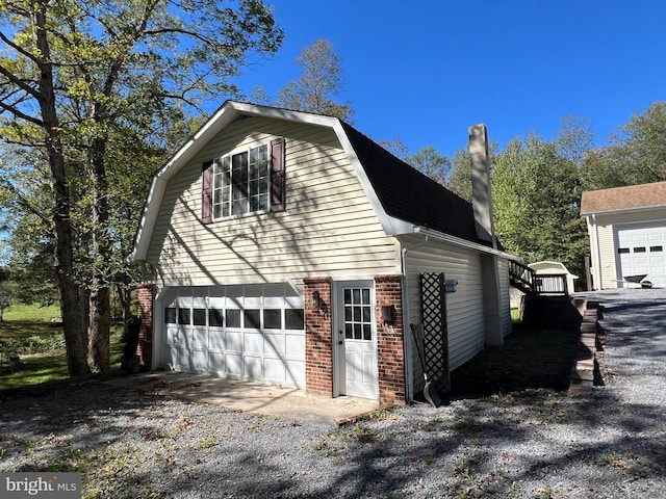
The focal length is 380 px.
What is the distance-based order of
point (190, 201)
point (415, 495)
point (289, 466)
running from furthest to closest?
point (190, 201) → point (289, 466) → point (415, 495)

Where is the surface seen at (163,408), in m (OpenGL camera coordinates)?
(-3.01, -2.83, -6.78)

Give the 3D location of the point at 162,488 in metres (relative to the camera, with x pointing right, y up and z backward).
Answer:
(-1.78, -2.50, -3.99)

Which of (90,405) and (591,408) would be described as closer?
(591,408)

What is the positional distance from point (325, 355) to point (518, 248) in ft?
76.6

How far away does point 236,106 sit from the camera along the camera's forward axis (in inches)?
327

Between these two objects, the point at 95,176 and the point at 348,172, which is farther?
the point at 95,176

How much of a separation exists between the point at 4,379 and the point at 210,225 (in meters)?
10.1

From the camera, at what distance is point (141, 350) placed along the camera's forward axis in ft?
33.7

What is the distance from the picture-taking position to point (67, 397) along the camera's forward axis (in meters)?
7.70

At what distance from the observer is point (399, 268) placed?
6465mm

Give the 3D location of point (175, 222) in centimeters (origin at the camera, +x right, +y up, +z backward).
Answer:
(-414, 70, -1001)

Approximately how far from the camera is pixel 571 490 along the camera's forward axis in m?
3.60

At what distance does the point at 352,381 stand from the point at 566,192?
29393 millimetres

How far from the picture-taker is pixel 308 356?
24.0 feet

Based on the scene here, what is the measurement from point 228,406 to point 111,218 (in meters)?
8.10

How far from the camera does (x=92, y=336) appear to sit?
12117mm

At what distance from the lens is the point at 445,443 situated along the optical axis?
4.79 m

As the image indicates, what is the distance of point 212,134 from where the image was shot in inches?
362

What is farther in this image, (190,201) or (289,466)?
(190,201)

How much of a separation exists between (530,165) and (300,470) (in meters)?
29.9

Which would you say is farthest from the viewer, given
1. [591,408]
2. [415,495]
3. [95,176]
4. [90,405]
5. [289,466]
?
[95,176]

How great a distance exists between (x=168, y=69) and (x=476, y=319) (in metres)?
12.6
